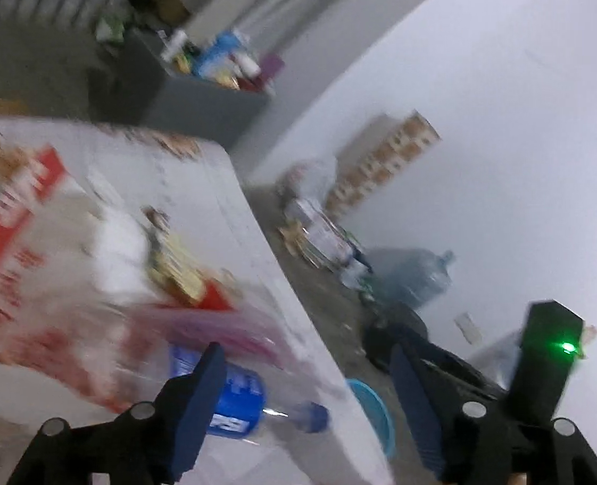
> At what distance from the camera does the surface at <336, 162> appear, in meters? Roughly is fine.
1.73 meters
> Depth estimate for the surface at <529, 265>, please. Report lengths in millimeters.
1379 millimeters
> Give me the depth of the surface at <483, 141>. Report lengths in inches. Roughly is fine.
57 inches
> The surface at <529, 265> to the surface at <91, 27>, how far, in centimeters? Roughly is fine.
302 centimeters
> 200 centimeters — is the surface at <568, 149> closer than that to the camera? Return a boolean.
True
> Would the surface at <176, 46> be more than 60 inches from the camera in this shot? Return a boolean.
False
